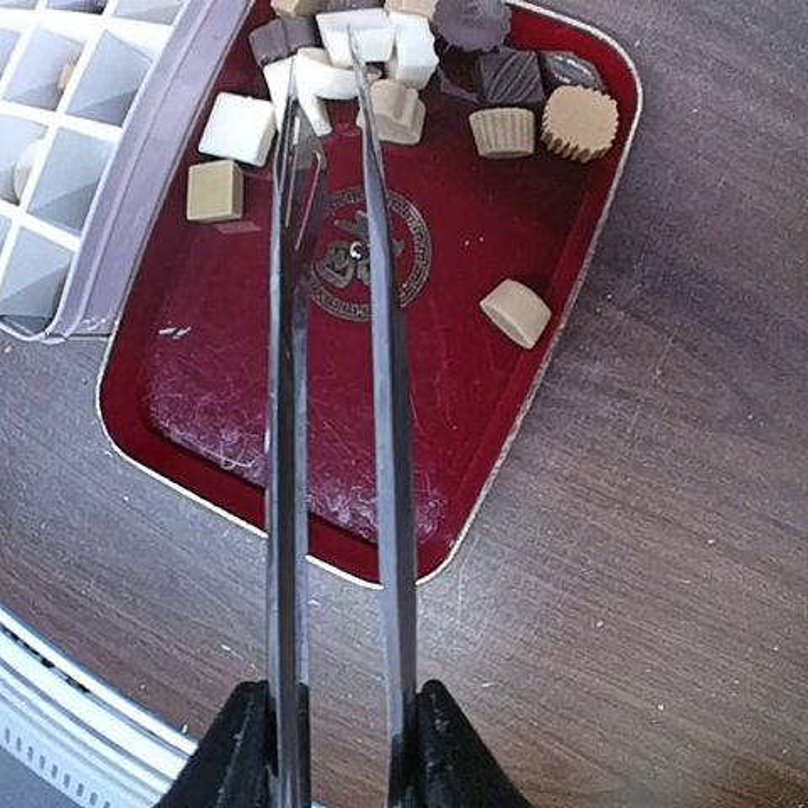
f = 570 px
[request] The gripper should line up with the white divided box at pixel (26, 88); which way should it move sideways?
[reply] Left.
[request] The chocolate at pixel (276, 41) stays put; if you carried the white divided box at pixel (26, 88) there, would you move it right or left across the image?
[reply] Right.
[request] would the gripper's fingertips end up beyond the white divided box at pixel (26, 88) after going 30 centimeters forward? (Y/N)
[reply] Y.
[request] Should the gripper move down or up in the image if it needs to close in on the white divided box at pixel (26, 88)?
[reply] Up.
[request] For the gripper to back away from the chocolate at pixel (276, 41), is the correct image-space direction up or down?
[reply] Down.
